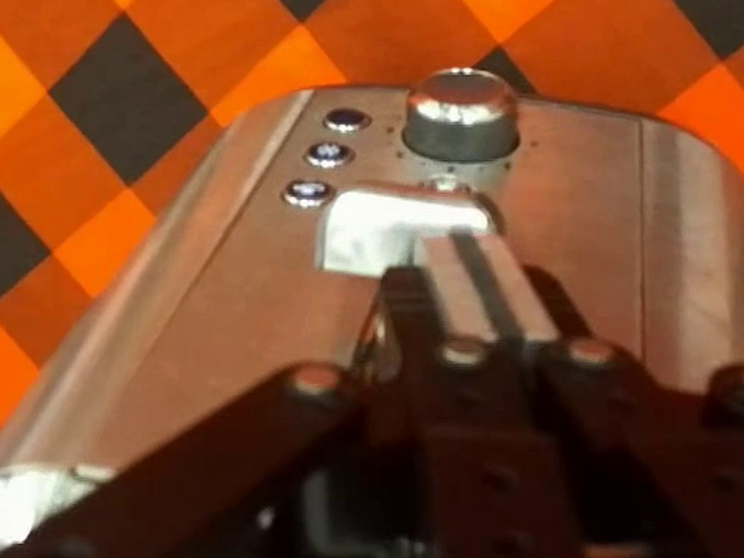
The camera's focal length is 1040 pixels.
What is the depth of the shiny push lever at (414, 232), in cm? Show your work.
Physical span ~ 3.4 cm
Endpoints: (317, 232), (497, 232)
Span in the image = 497 - 317 = 180 px
Distance = focal length * physical span / span in the image = 1040 * 3.4 / 180 = 19.6 cm
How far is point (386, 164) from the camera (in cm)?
23.1
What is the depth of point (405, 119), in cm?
23.8
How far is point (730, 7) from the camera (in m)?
0.25
